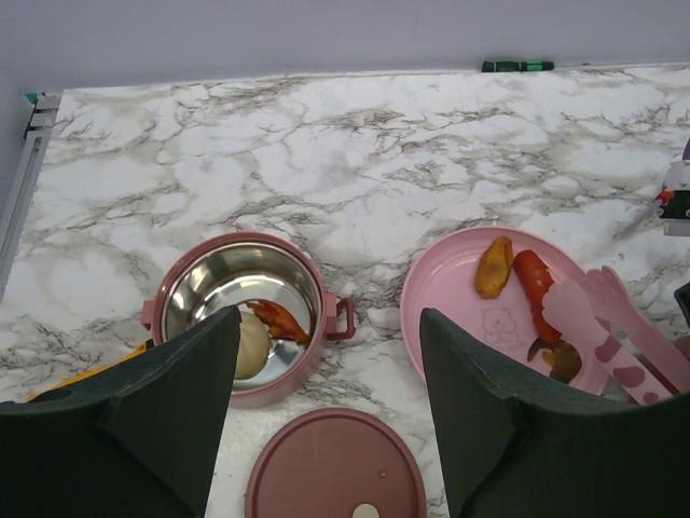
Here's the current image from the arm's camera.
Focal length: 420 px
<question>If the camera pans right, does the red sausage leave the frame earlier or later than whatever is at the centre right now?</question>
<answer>Later.</answer>
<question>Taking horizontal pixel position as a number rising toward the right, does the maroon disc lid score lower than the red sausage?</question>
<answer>Yes.</answer>
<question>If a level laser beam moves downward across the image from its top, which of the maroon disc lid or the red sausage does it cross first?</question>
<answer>The red sausage.</answer>
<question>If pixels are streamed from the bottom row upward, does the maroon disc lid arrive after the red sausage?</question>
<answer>No.</answer>
